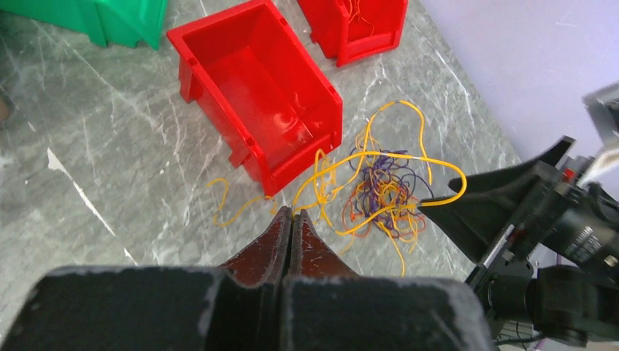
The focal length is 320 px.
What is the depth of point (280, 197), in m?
0.375
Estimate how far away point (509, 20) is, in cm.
51.6
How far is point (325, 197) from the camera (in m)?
0.399
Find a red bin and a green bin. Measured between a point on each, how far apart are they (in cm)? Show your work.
Red bin: pixel (260, 89), depth ≈ 39.2 cm
Green bin: pixel (123, 22), depth ≈ 29.4 cm
Gap in the image plane ≈ 12.1 cm
Depth gap = 39.2 - 29.4 = 9.8 cm
Straight-line distance = √(gap in the image plane² + depth gap²) = √(12.1² + 9.8²) = 15.6 cm
